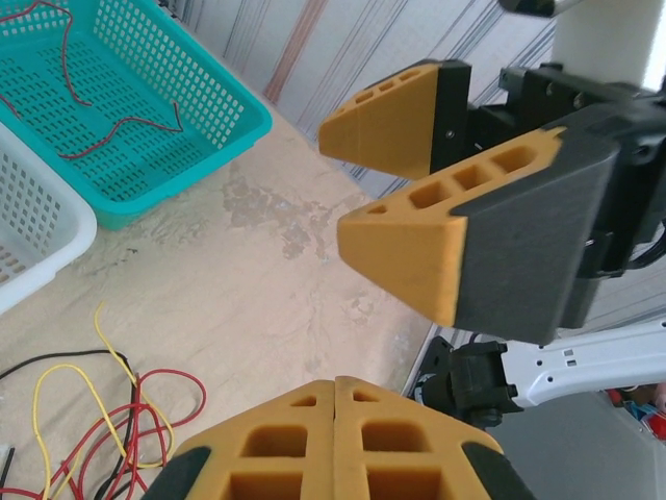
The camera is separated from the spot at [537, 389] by 414 millimetres.
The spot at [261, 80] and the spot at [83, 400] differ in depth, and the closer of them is the spot at [83, 400].
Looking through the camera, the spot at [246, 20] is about 714 millimetres away.
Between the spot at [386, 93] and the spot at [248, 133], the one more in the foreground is the spot at [386, 93].
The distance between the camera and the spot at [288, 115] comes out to 786 millimetres.
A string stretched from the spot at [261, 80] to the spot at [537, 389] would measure 677 millimetres.
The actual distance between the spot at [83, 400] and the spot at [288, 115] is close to 593 millimetres.
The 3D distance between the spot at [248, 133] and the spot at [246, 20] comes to 344 millimetres.
